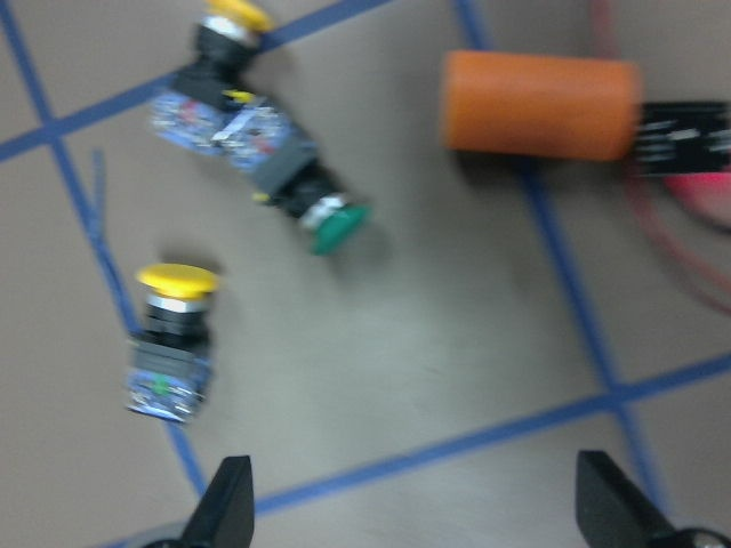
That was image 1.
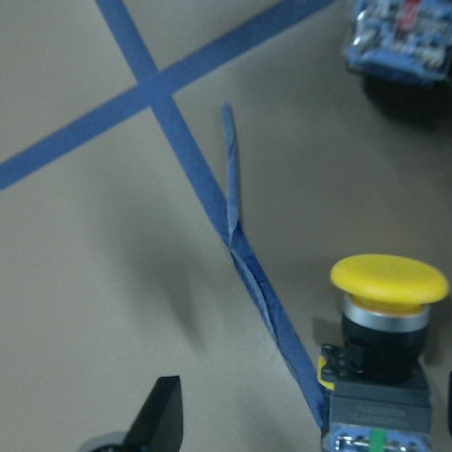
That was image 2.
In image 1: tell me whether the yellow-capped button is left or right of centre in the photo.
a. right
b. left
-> b
